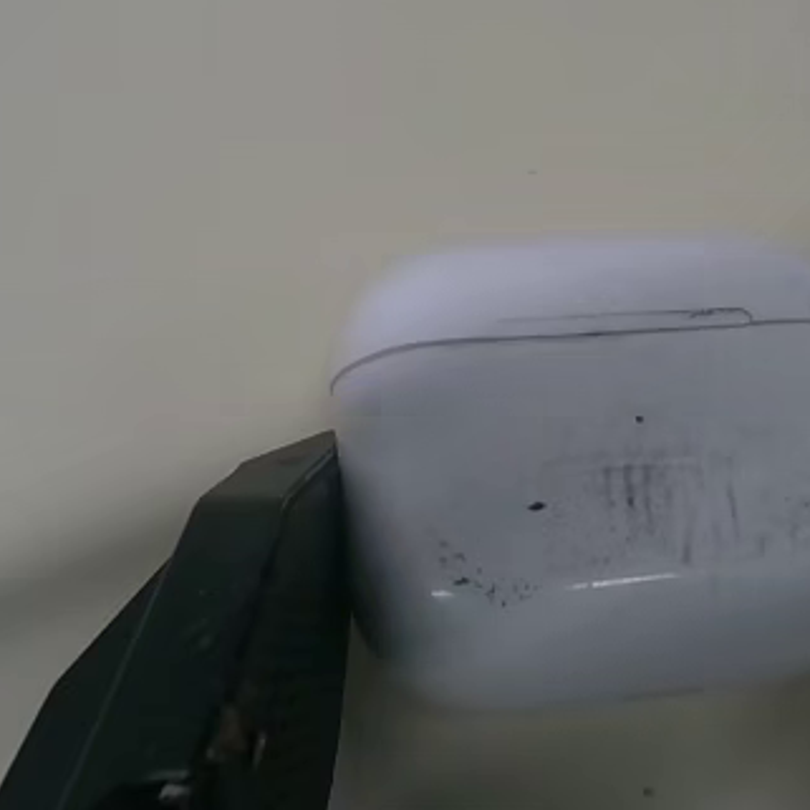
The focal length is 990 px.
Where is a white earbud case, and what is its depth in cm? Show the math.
Position in the image: (606, 465)
Edge pixels: (589, 240), (639, 694)
Span in the image = √((639 − 589)² + (694 − 240)²) = 457 px
Real span ≈ 4.2 cm
Depth = focal length × real span ÷ span in the image = 990 × 4.2 ÷ 457 = 9.1 cm
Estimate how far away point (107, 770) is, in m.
0.061
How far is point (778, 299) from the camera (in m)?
0.092
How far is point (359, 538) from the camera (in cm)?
8.6
